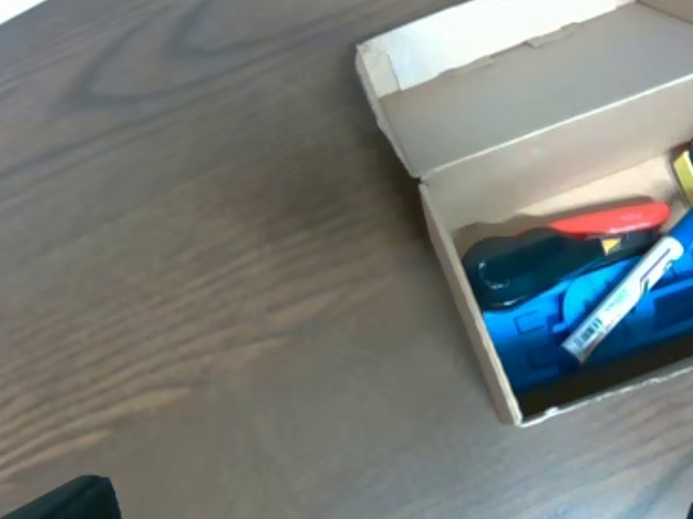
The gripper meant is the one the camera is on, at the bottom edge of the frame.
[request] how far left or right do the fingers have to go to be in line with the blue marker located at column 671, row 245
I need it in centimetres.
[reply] right: 16.1 centimeters
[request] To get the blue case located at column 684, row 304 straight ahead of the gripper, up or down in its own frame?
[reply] down
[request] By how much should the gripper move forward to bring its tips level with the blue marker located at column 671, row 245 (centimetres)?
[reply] 26.6 centimeters
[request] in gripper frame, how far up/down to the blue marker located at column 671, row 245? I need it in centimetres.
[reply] down: 6.0 centimeters
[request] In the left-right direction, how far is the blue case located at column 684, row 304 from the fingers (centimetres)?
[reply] right: 17.4 centimeters
